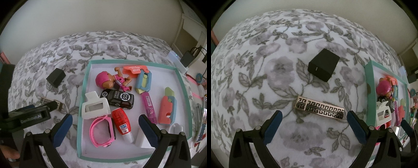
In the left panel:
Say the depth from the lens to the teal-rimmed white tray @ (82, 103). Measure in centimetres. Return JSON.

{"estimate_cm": 15.6}

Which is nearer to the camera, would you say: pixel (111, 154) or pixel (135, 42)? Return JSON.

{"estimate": "pixel (111, 154)"}

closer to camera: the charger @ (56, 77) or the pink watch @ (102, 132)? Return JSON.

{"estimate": "pink watch"}

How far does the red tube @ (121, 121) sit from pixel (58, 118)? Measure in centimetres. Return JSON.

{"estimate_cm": 15.1}

